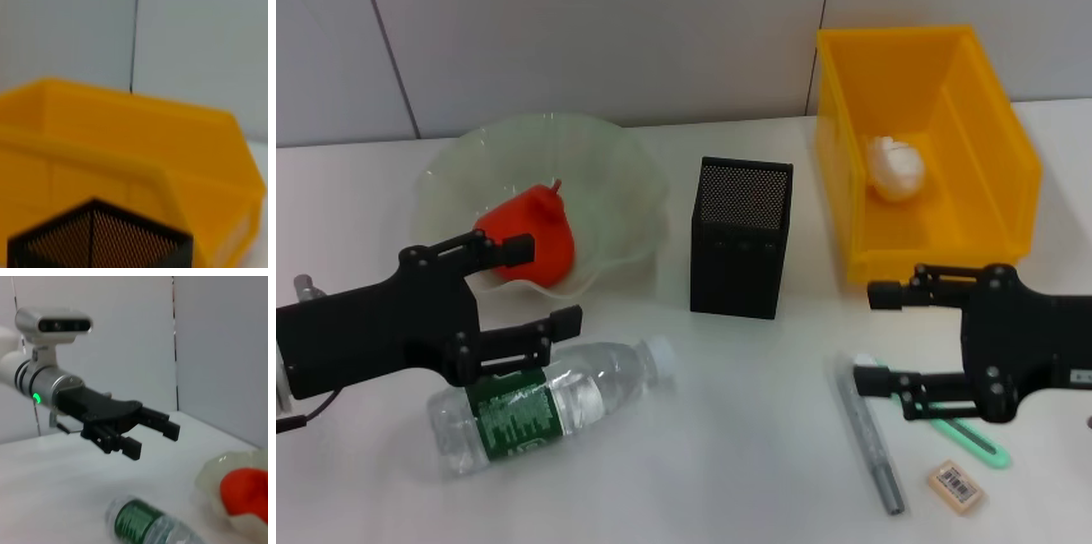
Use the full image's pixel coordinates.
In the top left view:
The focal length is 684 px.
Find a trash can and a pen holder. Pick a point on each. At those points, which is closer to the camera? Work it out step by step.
Trash can: pixel (108, 153), depth ≈ 46.5 cm
Pen holder: pixel (98, 261), depth ≈ 40.9 cm
Comparison: 40.9 < 46.5
Answer: pen holder
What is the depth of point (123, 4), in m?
0.864
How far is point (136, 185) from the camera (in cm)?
45.0
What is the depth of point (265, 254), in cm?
59.8
